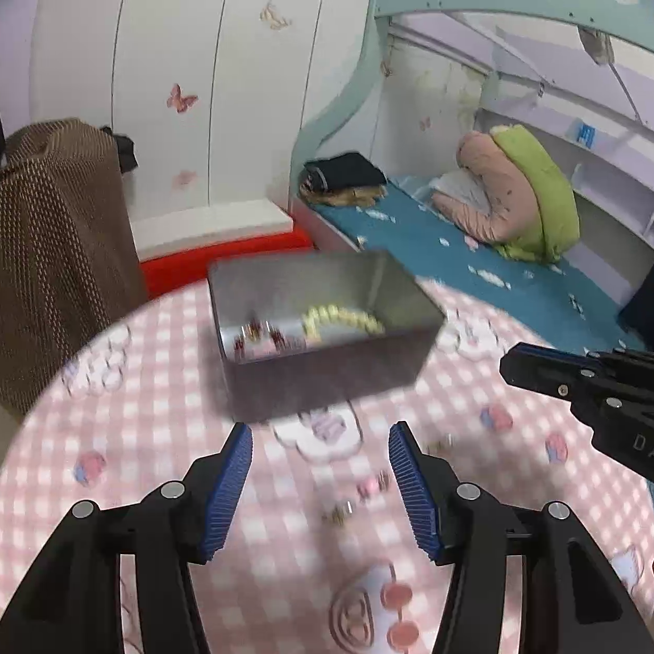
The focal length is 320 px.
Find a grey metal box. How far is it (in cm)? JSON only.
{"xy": [273, 287], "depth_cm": 24.7}
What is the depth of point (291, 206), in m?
1.418
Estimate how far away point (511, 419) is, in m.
0.232
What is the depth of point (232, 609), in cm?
12.3
